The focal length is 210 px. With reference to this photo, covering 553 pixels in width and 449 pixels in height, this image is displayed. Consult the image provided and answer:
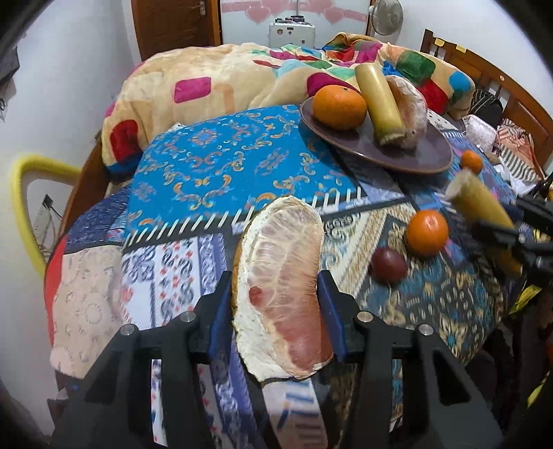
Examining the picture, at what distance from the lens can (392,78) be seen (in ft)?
0.603

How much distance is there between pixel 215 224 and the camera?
0.497ft

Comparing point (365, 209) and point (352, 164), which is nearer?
point (365, 209)

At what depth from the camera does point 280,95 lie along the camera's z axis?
0.393 meters

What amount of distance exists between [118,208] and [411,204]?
45.9 centimetres

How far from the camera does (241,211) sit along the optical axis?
15.9cm

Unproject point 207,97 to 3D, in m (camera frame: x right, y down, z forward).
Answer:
(-0.153, -0.278, 0.393)

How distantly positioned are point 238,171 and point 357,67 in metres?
0.198

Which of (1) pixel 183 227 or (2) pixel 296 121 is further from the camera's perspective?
(2) pixel 296 121

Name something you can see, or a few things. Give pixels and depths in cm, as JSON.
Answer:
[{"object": "peeled pink pomelo segment", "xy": [283, 287], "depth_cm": 10.4}]

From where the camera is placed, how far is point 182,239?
14.3 centimetres

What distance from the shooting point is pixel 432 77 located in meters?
0.444

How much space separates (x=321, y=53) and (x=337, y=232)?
1088 millimetres

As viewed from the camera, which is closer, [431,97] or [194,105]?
[194,105]

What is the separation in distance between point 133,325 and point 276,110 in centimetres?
28.1

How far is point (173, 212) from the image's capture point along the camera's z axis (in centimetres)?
15.9

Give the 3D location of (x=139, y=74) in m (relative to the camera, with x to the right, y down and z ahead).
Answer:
(-0.410, -0.441, 0.412)

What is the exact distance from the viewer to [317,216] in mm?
136
